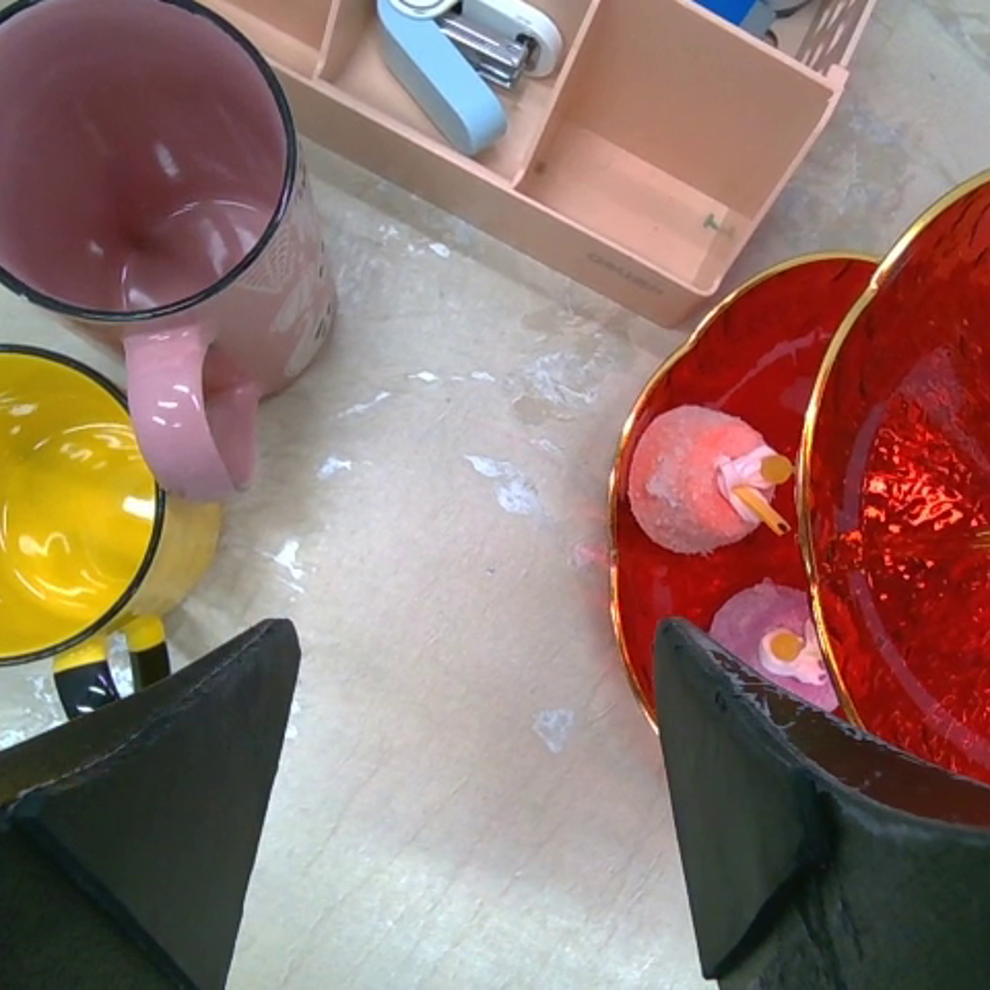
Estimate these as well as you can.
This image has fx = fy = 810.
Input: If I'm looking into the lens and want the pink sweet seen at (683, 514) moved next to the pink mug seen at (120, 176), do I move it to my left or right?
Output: Right.
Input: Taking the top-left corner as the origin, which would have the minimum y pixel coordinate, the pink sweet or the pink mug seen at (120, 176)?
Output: The pink mug.
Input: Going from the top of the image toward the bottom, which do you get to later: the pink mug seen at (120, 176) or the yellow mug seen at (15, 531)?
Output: The yellow mug.
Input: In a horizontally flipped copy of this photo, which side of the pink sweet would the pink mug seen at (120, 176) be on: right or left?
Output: Right.
